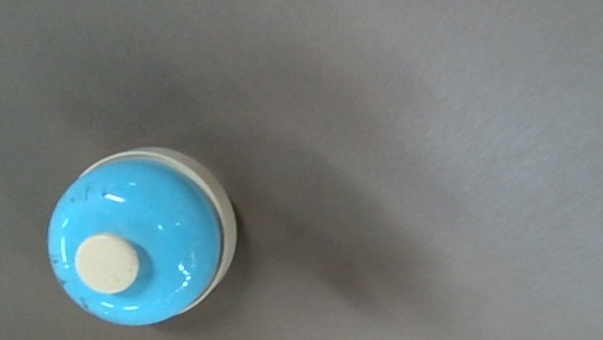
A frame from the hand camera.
Input: To grasp the bell at x=138, y=238, what opening width is needed in cm? Return JSON.
Output: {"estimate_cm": 6.3}
